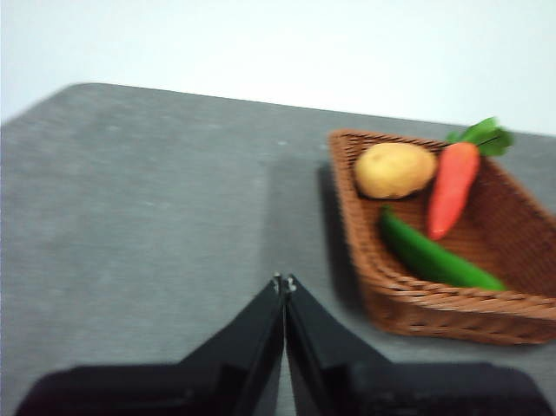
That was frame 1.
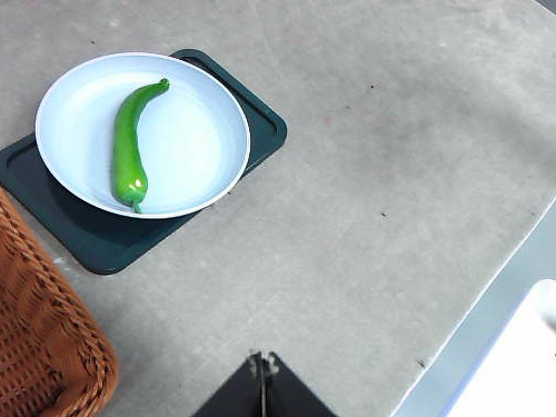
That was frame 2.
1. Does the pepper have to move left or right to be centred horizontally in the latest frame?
right
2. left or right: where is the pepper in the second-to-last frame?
right
